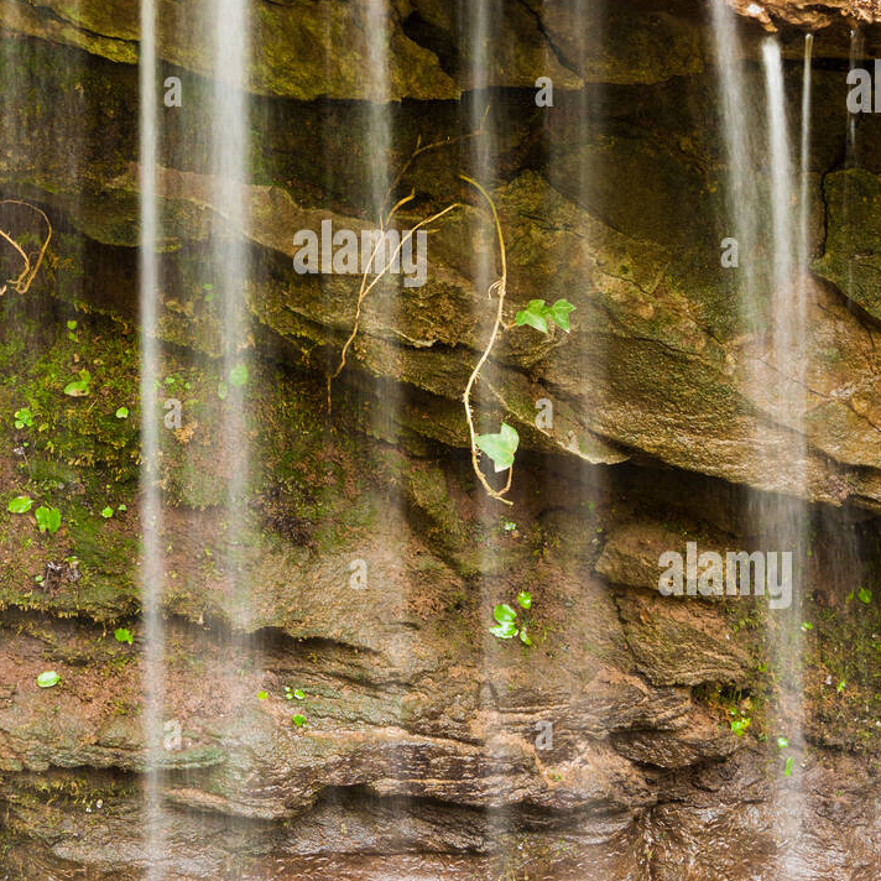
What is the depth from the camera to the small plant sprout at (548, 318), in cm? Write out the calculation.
Edge pixels: (515, 317), (569, 317)
Actual size across the view ≈ 24.9 cm
Size in the image = 569 − 515 = 54 px
Focal length ≈ 990 px
Distance = focal length × actual size / size in the image = 990 × 24.9 / 54 = 456.5 cm
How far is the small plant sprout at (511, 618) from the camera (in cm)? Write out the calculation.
Edge pixels: (523, 590), (523, 645)
Actual size across the view ≈ 27.0 cm
Size in the image = 645 − 590 = 55 px
Distance = focal length × actual size / size in the image = 990 × 27.0 / 55 = 486.0 cm
